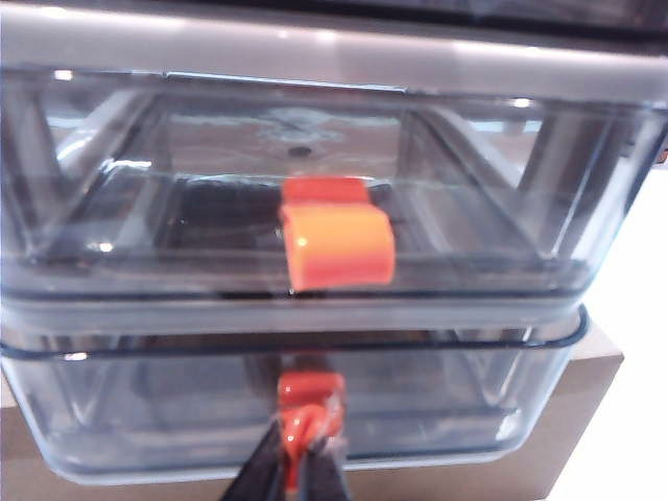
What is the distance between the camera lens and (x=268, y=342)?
114mm

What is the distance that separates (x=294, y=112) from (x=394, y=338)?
2.49 inches

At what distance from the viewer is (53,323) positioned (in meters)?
0.089

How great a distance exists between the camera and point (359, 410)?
124 millimetres

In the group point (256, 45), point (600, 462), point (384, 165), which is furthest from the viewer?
point (600, 462)

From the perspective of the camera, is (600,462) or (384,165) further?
(600,462)

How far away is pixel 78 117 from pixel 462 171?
0.070 metres

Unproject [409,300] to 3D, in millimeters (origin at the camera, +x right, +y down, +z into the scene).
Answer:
(14, 10, 101)

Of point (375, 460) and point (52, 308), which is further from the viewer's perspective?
point (375, 460)

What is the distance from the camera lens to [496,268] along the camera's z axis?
0.344 feet

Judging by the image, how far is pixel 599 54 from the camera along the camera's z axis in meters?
0.082

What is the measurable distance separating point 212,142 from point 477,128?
0.049 m

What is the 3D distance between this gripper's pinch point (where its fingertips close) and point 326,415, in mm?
16

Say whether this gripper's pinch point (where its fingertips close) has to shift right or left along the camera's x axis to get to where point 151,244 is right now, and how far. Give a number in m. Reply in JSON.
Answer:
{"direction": "left", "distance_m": 0.028}

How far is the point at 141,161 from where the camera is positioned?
0.086 meters

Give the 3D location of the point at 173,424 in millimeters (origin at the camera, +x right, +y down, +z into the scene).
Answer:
(-42, 43, 119)

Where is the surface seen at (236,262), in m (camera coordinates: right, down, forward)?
(-0.021, 0.002, 0.095)

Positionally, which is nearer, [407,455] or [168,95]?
[168,95]

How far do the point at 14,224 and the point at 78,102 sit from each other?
1.09 inches

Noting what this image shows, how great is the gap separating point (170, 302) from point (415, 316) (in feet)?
0.167

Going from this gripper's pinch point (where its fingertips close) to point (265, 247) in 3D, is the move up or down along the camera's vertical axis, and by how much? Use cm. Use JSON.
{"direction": "up", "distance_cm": 3.9}

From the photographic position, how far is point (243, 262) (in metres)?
0.095

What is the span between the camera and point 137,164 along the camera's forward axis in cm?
8.6

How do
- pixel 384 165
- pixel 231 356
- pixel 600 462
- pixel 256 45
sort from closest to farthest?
1. pixel 256 45
2. pixel 384 165
3. pixel 231 356
4. pixel 600 462

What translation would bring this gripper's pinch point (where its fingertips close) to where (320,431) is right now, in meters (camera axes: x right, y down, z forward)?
(0.004, 0.002, 0.010)

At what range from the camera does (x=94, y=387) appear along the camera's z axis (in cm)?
11.3
